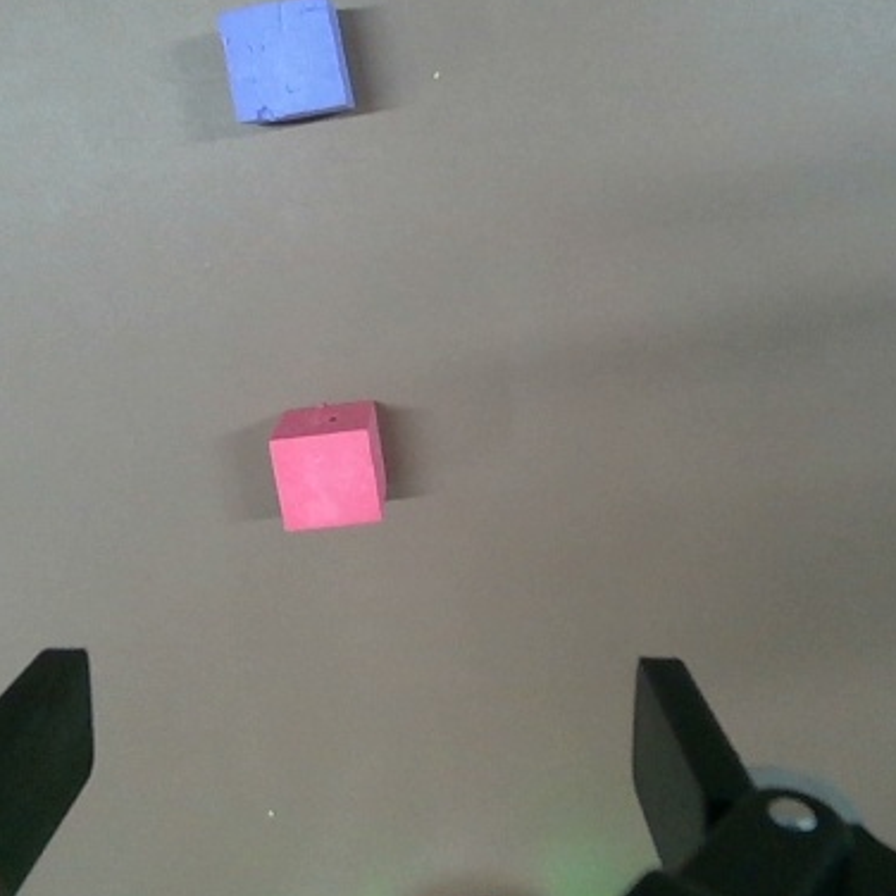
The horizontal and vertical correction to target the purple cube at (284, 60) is 6.4 cm to the left and 19.4 cm up.
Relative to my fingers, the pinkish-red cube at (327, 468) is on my left.
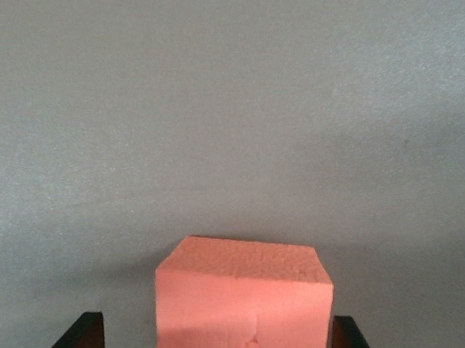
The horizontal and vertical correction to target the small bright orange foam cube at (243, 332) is 1.1 cm to the right and 1.8 cm up.
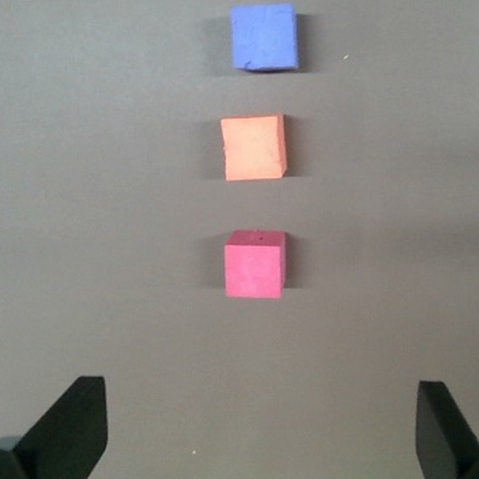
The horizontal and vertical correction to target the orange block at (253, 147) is 3.3 cm to the left and 9.4 cm up.
